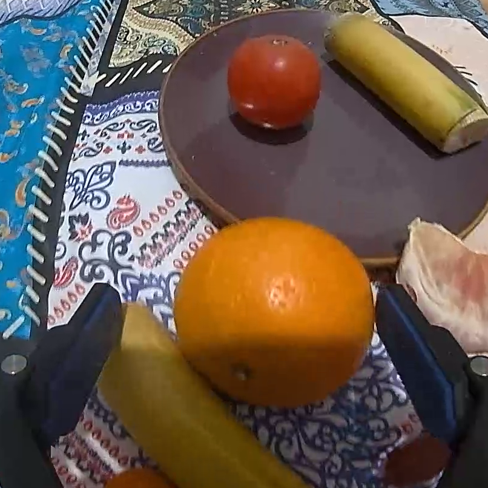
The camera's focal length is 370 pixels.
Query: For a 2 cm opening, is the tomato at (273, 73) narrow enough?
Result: no
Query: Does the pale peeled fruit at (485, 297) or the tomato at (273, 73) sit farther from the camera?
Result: the tomato
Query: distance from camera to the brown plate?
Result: 18.7 cm
